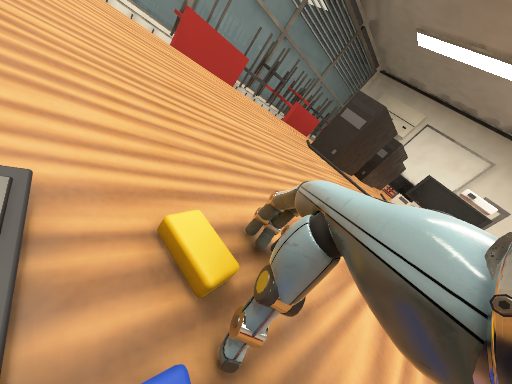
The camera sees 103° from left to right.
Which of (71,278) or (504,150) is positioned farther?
(504,150)

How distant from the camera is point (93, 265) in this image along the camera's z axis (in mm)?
129

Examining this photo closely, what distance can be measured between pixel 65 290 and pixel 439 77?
6.786m

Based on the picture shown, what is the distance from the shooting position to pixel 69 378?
9.2 centimetres

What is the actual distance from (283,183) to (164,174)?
0.974 feet

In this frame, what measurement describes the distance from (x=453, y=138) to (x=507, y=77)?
214.0cm

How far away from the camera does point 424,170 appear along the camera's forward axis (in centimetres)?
536.5

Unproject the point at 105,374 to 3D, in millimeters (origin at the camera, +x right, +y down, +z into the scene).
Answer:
(-73, 89, 100)

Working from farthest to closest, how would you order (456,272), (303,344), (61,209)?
(303,344) > (61,209) > (456,272)

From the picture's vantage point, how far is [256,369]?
0.144m

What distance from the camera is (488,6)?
8.698ft

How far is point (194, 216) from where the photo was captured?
18.4 cm

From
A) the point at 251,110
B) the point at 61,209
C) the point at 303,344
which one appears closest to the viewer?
the point at 61,209

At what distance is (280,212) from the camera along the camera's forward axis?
21.5 cm

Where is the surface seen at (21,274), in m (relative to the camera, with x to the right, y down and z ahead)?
(-0.122, 0.043, 0.107)

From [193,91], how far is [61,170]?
0.492 metres

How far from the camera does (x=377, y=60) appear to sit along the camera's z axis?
593.8cm

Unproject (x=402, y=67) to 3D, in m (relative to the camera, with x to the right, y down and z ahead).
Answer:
(3.900, -3.314, 5.445)

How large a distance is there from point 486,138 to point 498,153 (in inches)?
16.38

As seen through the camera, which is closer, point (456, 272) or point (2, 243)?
point (456, 272)

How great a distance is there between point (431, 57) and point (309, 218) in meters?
6.216

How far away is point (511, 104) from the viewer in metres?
3.781

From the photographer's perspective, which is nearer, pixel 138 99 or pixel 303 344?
pixel 303 344
